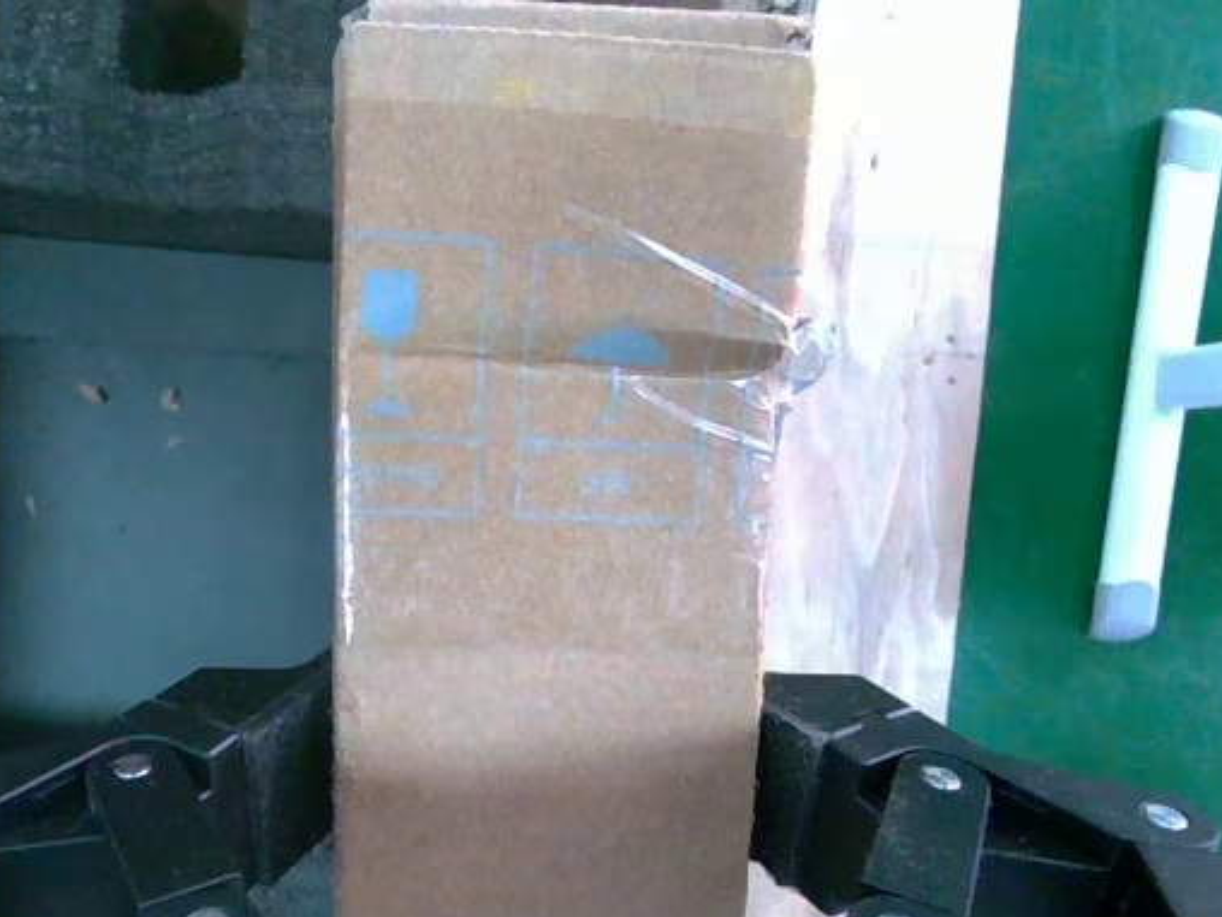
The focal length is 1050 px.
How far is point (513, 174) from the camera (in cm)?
11.4
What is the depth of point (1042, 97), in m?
0.43
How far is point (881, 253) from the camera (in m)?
0.44
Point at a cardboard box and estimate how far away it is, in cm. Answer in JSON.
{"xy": [559, 379], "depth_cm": 11.7}
